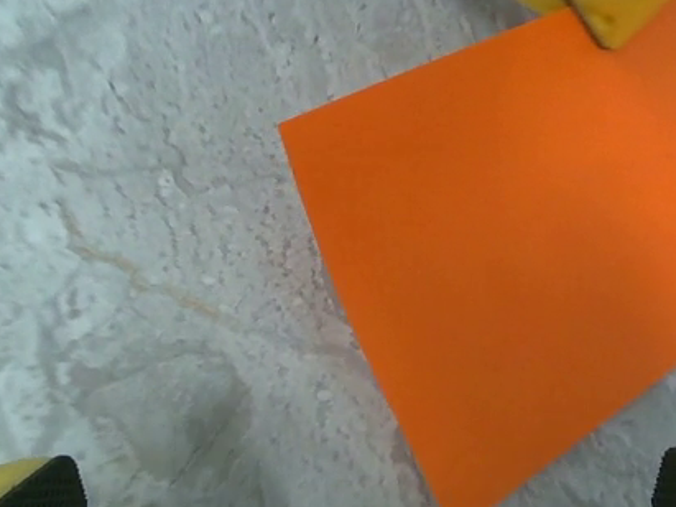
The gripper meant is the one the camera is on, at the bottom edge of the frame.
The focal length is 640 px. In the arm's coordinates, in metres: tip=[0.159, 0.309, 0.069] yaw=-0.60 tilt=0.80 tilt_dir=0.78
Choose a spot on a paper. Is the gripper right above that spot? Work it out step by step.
Paper: at (591, 241)
Going straight down, the gripper lands at: (323, 478)
Gap right in the image ≈ 0.066 m
Gap up in the image ≈ 0.055 m
Image right, in the arm's axes = (cos(yaw), sin(yaw)) = (cos(-0.60), sin(-0.60)) = (0.825, -0.565)
Image up, in the arm's axes = (-sin(yaw), cos(yaw)) = (0.565, 0.825)
Move = gap right × image right + gap up × image up = 0.066 × (0.825, -0.565) + 0.055 × (0.565, 0.825) = (0.086, 0.008) m
Target = tip + move = (0.159, 0.309) + (0.086, 0.008) = (0.245, 0.317) m
Distance to move = √(0.086² + 0.008²) = 0.086 m
Lined up (within 0.02 m)? 0.086 ≥ 0.02, so no
